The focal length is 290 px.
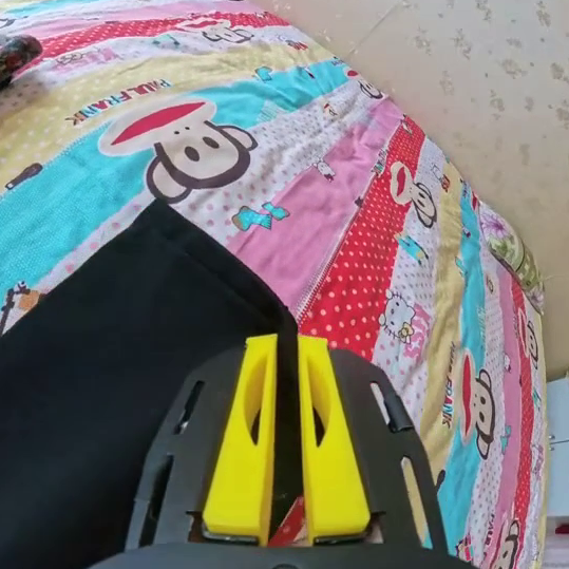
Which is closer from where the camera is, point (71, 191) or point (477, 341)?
point (71, 191)

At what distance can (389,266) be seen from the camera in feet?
1.802

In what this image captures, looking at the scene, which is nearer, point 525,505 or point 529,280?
point 525,505

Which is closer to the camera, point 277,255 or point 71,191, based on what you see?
point 71,191

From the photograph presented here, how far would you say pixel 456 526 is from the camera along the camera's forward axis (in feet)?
1.155

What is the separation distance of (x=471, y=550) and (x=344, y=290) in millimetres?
557

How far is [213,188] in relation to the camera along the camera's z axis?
39.6 cm

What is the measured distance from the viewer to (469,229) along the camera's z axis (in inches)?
37.84

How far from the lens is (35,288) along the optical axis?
9.08 inches

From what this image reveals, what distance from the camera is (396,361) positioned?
0.421m

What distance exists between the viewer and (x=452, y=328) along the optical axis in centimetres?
58.5

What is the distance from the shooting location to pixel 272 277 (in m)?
0.382

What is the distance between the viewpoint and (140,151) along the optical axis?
35.5cm

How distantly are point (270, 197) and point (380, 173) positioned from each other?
0.426 m

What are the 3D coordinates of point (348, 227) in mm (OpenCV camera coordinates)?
(115, -106, 533)

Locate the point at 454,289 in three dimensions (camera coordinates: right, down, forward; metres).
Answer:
(0.424, -0.003, 0.674)

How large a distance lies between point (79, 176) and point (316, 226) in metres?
0.346

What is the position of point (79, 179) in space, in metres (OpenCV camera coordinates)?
(-0.239, -0.136, 0.299)

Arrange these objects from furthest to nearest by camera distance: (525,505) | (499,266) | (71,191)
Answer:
1. (499,266)
2. (525,505)
3. (71,191)

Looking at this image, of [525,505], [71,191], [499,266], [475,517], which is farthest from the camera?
[499,266]

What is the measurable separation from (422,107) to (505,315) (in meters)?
0.917

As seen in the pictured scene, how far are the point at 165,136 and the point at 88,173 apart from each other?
0.417ft

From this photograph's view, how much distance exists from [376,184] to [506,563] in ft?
3.267
